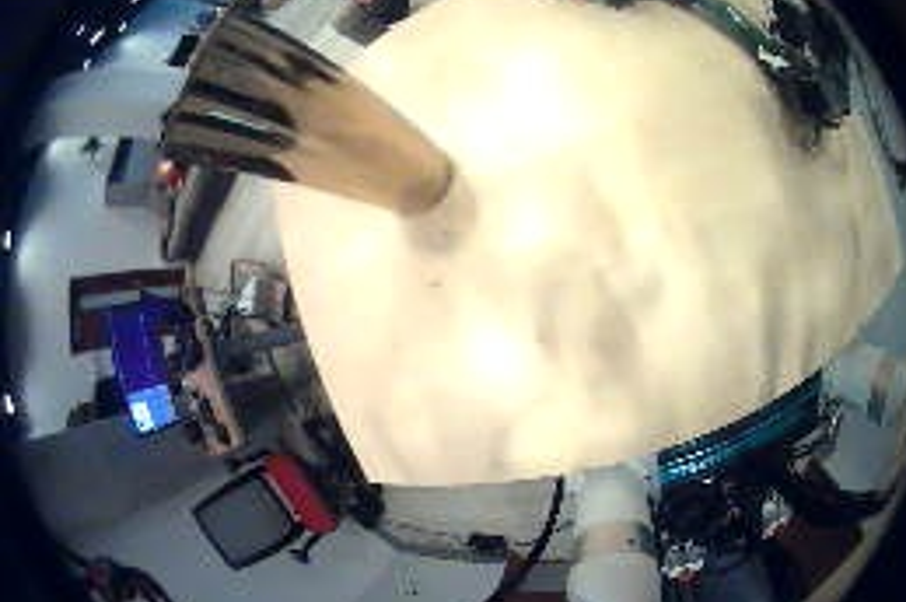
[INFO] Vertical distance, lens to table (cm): 29.7
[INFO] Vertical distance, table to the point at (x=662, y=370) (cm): 0.0
